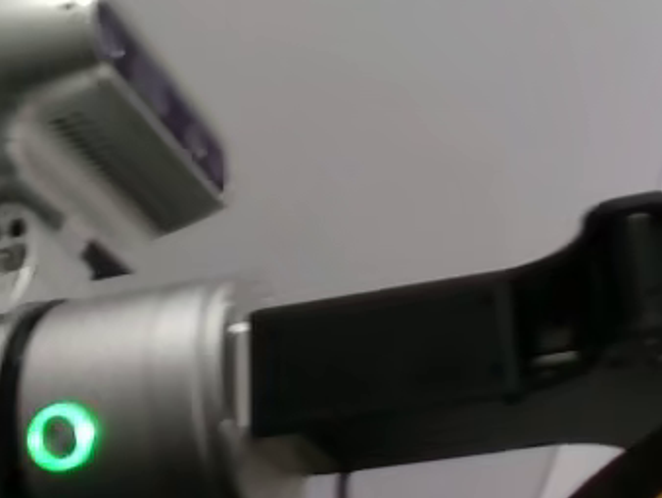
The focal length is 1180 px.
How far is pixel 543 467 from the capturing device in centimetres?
74.4

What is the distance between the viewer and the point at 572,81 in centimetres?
72.7

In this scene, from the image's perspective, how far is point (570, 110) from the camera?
2.391 feet

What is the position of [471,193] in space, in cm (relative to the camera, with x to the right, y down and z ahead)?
(8.3, -3.3, 70.0)

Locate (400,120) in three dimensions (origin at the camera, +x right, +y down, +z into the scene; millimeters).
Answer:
(39, -73, 671)

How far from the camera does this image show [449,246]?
27.43 inches

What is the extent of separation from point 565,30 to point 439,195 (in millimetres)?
133

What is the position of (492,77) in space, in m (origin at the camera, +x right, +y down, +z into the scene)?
(0.096, -0.102, 0.698)

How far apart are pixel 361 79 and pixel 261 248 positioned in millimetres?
109

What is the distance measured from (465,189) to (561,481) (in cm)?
19.8

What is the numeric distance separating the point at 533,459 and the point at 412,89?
247mm

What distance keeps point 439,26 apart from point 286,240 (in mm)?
153

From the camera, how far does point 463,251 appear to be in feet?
2.303

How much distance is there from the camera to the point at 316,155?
647mm

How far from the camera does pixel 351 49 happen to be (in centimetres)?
65.0

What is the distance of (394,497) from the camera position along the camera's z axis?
688 millimetres

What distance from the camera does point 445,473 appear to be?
707 mm

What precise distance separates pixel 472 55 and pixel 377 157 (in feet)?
0.285
